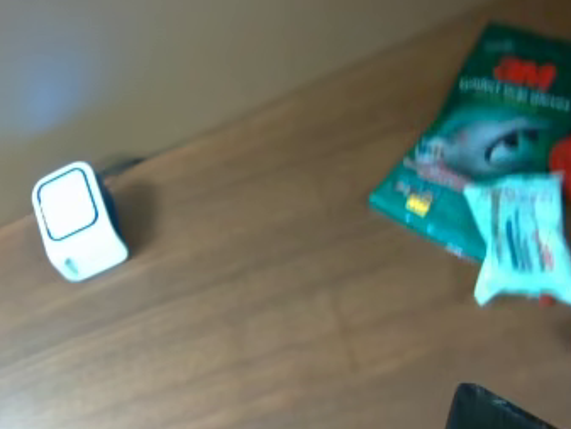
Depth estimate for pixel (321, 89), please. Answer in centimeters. About 74.9 cm
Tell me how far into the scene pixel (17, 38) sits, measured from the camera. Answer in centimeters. About 55.7 cm
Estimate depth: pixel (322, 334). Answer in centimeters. About 56.7 cm
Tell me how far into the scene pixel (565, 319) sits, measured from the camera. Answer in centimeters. About 52.8 cm
